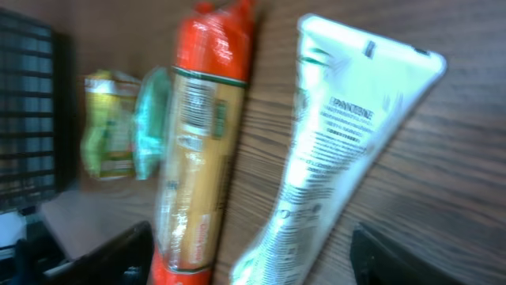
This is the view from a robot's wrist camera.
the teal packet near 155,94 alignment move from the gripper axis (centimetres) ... 9.5 to the left, then 0.8 up
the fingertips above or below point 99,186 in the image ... below
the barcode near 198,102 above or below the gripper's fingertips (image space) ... above
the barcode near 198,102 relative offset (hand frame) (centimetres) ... 4.4 to the left, then 1.2 up, then 13.4 forward
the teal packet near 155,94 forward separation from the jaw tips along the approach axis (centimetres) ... 17.6
